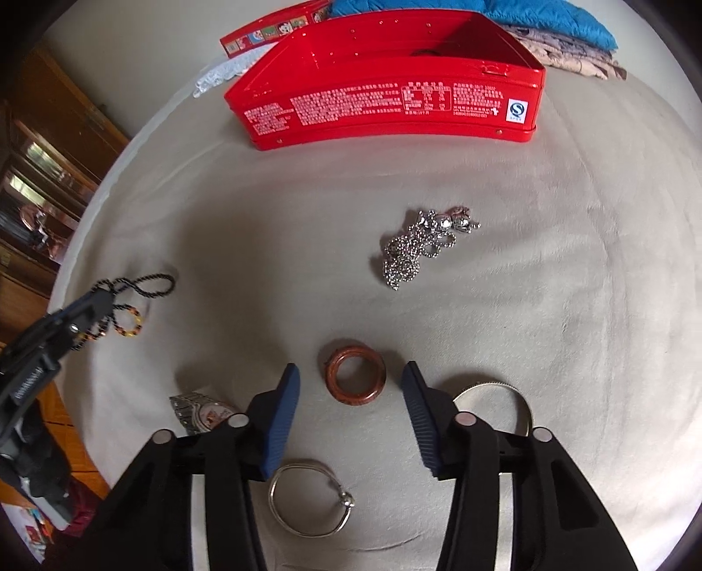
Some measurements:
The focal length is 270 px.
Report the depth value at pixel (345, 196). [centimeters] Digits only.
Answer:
16.8
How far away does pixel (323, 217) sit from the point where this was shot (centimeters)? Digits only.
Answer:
16.6
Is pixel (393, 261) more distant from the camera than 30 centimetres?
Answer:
No
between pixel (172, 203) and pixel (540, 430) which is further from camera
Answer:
pixel (172, 203)
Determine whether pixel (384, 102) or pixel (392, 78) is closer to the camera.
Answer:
pixel (392, 78)
